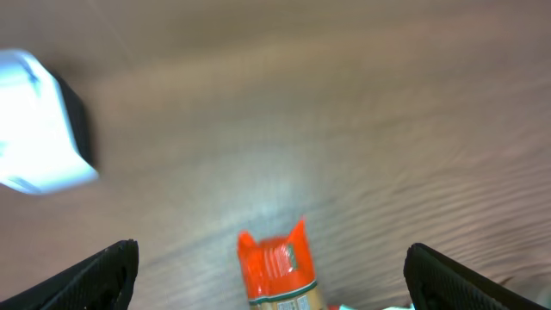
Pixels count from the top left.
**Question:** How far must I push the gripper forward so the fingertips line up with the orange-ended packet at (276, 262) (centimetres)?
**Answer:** about 11.7cm

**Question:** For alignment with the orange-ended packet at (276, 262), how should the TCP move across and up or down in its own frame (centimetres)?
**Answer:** 0.3cm to the right, 12.3cm down

